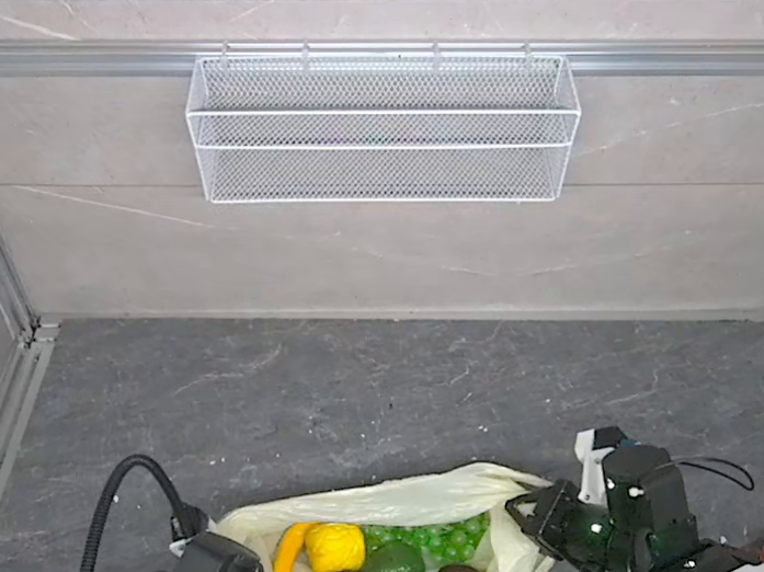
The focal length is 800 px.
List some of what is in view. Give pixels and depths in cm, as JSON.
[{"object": "white wire mesh basket", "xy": [441, 137], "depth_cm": 90.2}]
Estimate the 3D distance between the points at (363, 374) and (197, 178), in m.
0.377
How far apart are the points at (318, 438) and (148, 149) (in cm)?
43.8
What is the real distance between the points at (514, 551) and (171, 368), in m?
0.592
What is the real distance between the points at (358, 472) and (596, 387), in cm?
37.4
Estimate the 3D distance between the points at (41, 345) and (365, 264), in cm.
51.8
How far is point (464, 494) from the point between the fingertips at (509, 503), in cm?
5.6
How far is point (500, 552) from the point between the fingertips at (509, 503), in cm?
6.9
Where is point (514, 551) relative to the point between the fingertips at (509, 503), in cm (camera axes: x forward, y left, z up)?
-5.4, 0.4, -4.2
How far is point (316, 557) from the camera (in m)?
0.927
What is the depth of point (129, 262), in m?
1.200
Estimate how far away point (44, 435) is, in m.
1.098
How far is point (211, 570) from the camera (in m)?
0.638
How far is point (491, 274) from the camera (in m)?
1.210
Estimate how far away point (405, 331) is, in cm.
122.5
